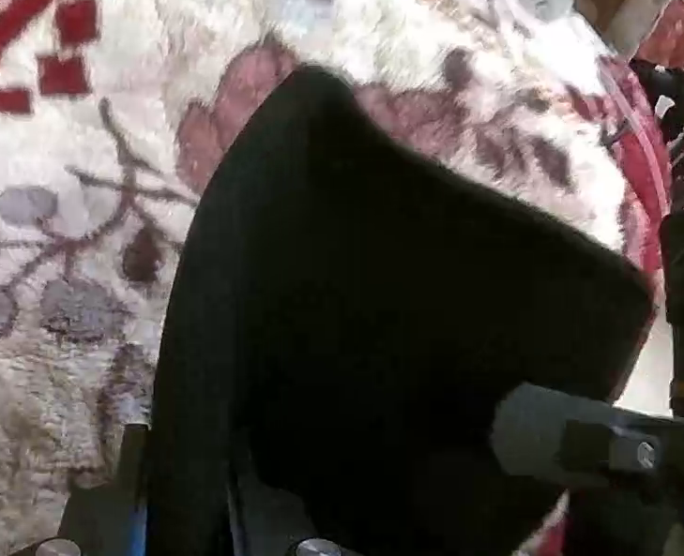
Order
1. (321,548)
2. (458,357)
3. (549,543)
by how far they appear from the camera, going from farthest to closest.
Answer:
(549,543)
(458,357)
(321,548)

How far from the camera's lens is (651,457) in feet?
0.309

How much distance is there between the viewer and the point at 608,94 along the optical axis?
0.378 metres

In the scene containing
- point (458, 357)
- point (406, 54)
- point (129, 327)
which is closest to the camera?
point (458, 357)

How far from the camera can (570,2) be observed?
0.409 m

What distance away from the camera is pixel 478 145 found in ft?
0.892

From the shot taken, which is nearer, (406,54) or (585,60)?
(406,54)

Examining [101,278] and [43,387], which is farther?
[101,278]

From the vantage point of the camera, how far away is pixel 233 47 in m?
0.257

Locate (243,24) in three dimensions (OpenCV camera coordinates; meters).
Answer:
(-0.041, -0.122, 0.256)

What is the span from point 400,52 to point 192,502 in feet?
0.779

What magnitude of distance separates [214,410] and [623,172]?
0.314m

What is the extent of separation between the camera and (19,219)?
0.193 metres

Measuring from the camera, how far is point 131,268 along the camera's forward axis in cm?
20.4

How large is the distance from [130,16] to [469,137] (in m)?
0.173

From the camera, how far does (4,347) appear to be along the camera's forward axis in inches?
6.14

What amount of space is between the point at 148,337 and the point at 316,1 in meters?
0.182

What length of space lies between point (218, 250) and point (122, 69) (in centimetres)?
20.0

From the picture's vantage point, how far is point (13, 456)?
0.137 metres

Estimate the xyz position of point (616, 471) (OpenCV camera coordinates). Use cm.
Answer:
(5.3, 3.4, 9.5)

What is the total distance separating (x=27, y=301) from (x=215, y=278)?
10.8 cm

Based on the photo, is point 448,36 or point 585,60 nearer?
point 448,36

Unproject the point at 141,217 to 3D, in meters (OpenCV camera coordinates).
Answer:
(-0.082, -0.025, 0.227)
